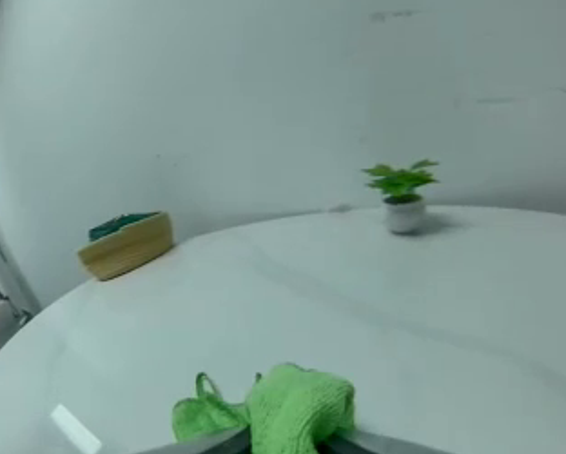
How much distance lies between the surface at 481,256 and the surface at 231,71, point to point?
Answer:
approx. 53.8 cm
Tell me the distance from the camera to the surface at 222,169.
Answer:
approx. 62.7 cm
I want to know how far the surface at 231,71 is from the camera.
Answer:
approx. 53.4 cm
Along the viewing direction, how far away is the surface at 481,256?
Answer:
approx. 26.0 cm
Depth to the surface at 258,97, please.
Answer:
approx. 53.0 cm
